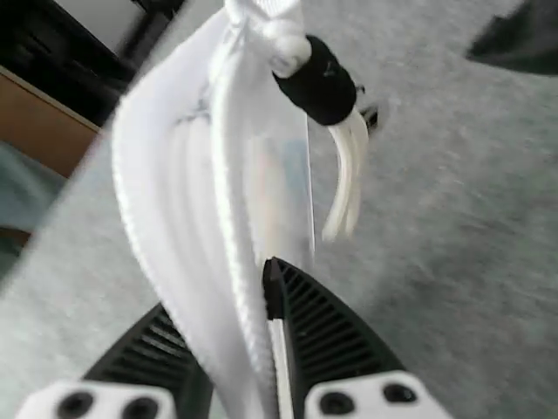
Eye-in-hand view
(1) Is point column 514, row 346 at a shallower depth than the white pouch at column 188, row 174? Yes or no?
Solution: no
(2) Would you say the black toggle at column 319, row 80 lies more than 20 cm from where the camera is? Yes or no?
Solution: no
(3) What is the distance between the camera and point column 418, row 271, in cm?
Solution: about 27.6 cm
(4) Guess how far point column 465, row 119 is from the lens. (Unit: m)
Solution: about 0.301 m
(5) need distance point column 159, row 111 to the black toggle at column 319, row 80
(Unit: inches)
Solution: about 1.7 in
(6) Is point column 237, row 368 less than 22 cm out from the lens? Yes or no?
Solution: yes
